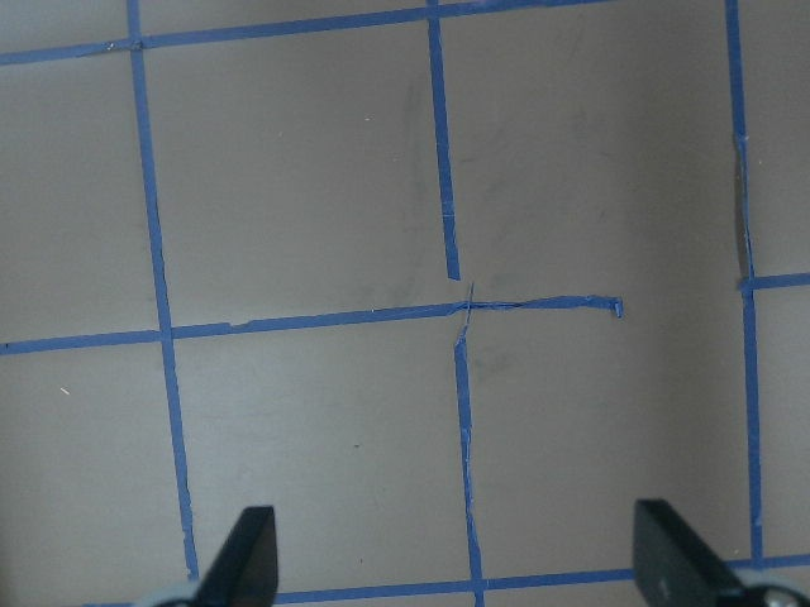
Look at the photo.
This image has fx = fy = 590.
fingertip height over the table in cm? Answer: 32.6
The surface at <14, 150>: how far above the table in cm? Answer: 0.0
